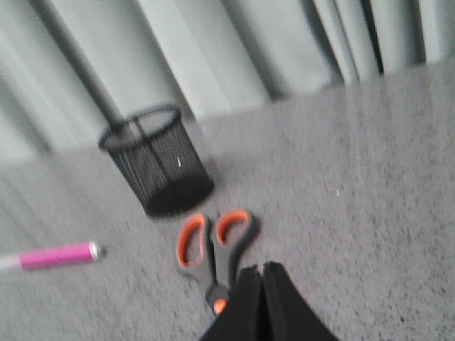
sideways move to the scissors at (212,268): left by 3.9 centimeters
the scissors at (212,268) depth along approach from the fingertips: 18.1 centimeters
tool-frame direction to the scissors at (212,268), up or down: down
